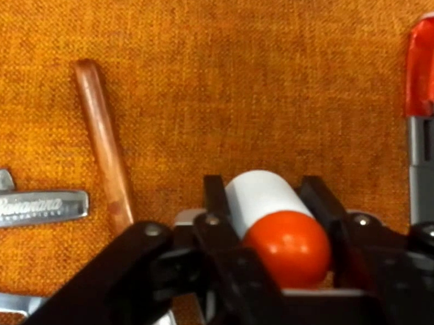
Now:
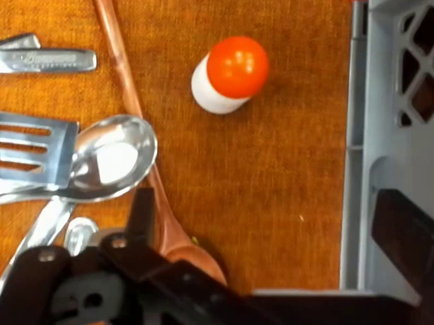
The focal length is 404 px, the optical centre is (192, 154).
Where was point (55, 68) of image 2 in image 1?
[32, 218]
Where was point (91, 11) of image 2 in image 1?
[83, 138]
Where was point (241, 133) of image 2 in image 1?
hidden
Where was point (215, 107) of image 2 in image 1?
hidden
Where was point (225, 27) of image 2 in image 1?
[258, 155]
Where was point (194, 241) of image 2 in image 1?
out of view
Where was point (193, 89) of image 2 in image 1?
hidden
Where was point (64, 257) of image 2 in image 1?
on the gripper
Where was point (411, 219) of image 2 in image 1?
on the gripper
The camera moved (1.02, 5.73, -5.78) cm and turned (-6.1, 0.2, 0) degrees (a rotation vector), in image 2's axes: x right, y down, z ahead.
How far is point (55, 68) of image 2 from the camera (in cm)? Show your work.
Same point in image 1: (32, 218)
Lens distortion: small
Without the rotation = (32, 218) rotated by (6.1, -0.2, 0) degrees = (32, 175)
Shift in y = 175 - 68 = 107 px
Pixels from centre = 175 - 154 = 21 px
Depth = (focal length * move down - pixels from centre * move ahead) / shift = (404 * 5.73 - 21 * (-5.78)) / 107 = (2314.92 - (-121.38)) / 107 = 2436.3 / 107 = 22.8 cm
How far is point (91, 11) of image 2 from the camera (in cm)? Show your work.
Same point in image 1: (83, 138)
Lens distortion: small
Without the rotation = (83, 138) rotated by (6.1, -0.2, 0) degrees = (80, 95)
Shift in y = 95 - 11 = 84 px
Pixels from centre = 95 - 154 = -59 px
Depth = (focal length * move down - pixels from centre * move ahead) / shift = (404 * 5.73 - (-59) * (-5.78)) / 84 = (2314.92 - 341.02) / 84 = 1973.9 / 84 = 23.5 cm
